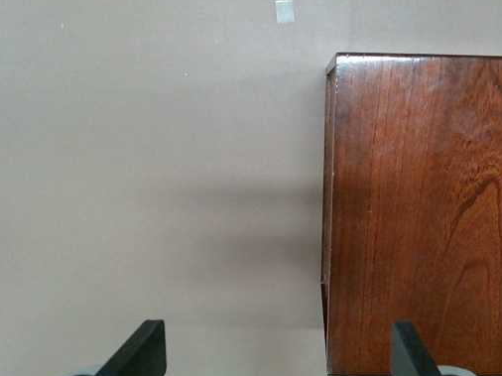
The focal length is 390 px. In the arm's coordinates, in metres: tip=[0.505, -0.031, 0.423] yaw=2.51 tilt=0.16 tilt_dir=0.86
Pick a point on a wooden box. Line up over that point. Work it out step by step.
Wooden box: pixel (460, 156)
Where the gripper would land: (300, 155)
Offset right in the picture ≈ 0.160 m
Offset up in the picture ≈ 0.033 m
Picture right, in the arm's axes = (cos(yaw), sin(yaw)) = (cos(2.51), sin(2.51)) = (-0.807, 0.590)
Picture up, in the arm's axes = (-sin(yaw), cos(yaw)) = (-0.590, -0.807)
Move = offset right · picture right + offset up · picture up = 0.160 · (-0.807, 0.590) + 0.033 · (-0.590, -0.807) = (-0.149, 0.068) m
New position = tip + move = (0.505, -0.031) + (-0.149, 0.068) = (0.356, 0.037) m
Length of the move = √((-0.149)² + 0.068²) = 0.164 m
Lined up to begin with (within 0.02 m)? 0.164 ≥ 0.02, so no
